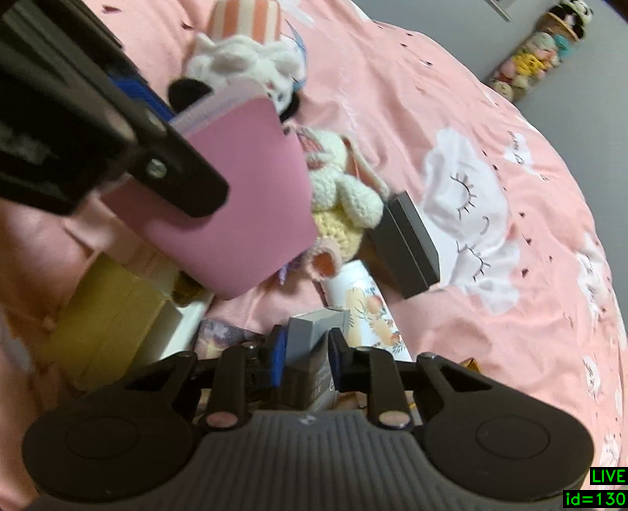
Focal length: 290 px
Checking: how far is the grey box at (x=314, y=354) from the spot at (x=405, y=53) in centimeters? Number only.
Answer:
40.6
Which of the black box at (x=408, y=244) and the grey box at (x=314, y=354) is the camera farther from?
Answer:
black box
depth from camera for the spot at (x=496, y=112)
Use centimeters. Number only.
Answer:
46.4
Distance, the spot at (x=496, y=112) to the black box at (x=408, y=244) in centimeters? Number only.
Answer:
53.7
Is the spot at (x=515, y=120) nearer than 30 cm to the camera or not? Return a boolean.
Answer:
false
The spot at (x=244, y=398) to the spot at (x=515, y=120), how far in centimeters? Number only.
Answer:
74.0
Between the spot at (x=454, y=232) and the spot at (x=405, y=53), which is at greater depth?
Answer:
spot at (x=405, y=53)
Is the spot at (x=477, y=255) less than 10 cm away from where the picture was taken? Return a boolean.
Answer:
false
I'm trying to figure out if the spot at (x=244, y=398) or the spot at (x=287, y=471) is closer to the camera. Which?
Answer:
spot at (x=287, y=471)
